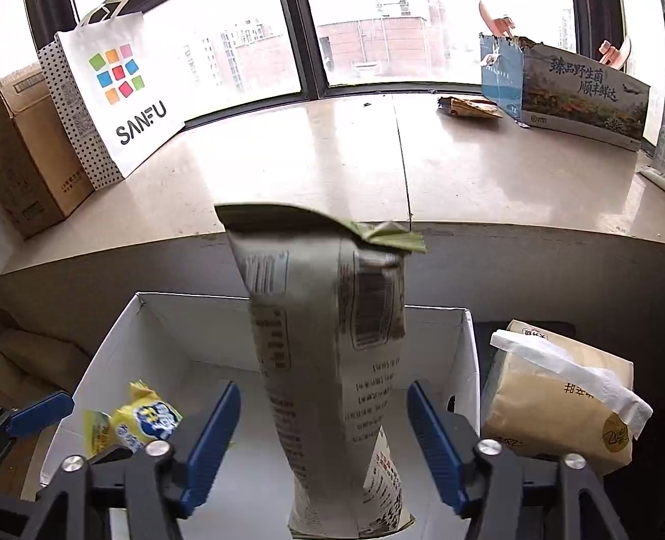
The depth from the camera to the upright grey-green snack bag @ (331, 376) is eight centimetres.
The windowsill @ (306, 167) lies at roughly thirty-six centimetres from the camera.
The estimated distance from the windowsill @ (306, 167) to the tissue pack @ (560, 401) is thirty-five centimetres.
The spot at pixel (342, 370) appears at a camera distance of eight centimetres.
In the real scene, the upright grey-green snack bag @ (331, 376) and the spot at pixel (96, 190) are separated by seventy-six centimetres, point to point.
